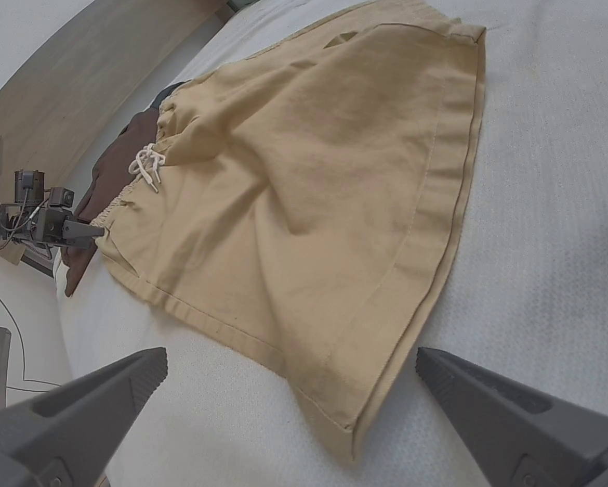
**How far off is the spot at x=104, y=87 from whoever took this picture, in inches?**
28.8

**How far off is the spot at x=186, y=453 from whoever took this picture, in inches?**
5.3

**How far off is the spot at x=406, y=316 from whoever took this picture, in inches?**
3.9

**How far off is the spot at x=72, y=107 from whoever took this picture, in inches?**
26.3

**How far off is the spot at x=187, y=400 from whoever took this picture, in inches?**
6.0

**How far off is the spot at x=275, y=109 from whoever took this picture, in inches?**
7.1

